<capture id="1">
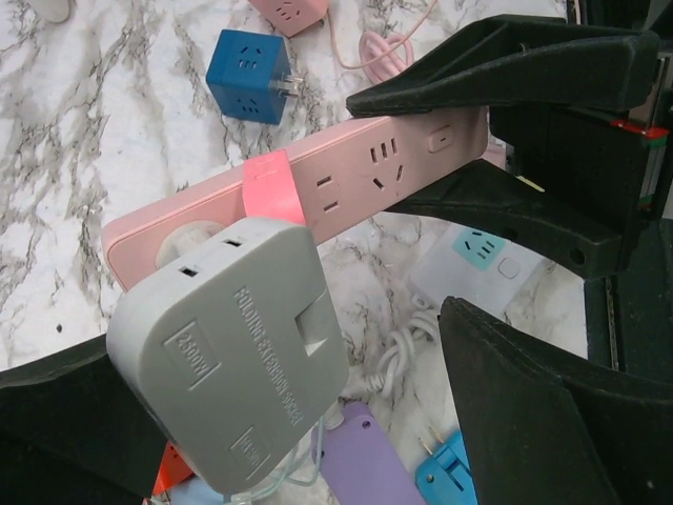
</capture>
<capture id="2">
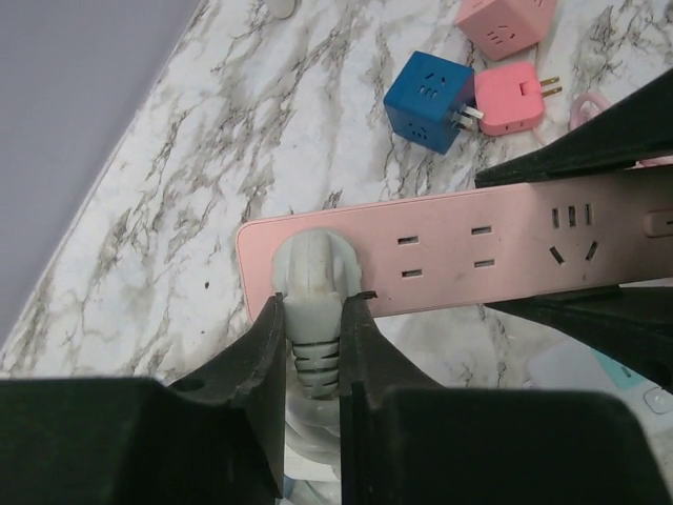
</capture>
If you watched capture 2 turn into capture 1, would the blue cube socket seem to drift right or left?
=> left
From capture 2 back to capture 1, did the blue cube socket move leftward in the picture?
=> yes
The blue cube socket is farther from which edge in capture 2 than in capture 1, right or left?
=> left
